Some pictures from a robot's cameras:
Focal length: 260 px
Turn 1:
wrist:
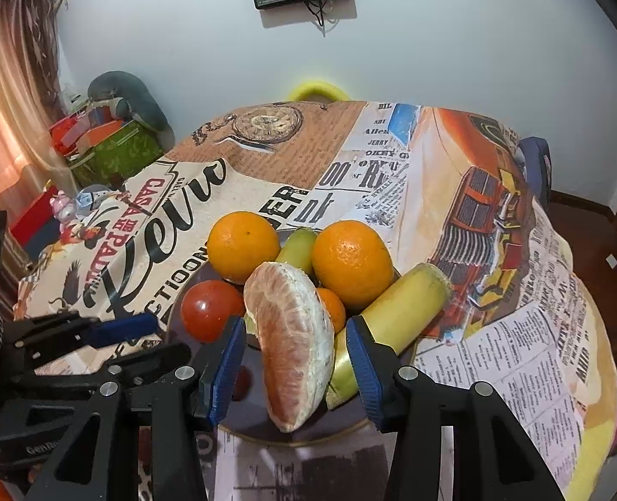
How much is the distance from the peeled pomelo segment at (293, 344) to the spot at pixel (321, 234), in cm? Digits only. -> 8.8
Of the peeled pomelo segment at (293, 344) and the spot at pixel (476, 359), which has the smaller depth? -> peeled pomelo segment at (293, 344)
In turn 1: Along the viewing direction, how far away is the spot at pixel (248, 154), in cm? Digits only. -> 39.7
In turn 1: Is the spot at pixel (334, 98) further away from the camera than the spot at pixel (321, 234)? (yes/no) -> Yes
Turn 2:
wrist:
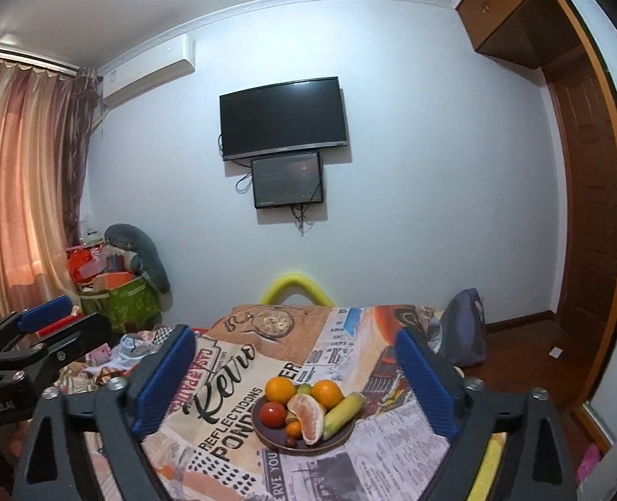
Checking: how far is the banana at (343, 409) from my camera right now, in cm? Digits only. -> 40.6
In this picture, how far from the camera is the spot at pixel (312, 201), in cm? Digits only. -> 142.7
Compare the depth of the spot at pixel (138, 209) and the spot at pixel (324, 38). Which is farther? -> spot at pixel (138, 209)
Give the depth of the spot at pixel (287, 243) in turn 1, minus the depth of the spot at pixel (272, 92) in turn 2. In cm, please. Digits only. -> -110.9
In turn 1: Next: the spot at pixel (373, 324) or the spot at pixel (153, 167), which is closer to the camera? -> spot at pixel (373, 324)
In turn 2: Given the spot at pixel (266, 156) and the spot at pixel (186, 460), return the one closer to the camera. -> spot at pixel (186, 460)
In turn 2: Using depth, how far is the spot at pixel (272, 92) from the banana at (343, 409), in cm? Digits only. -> 154.0
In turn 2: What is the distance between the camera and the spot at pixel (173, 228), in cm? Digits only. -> 160.2
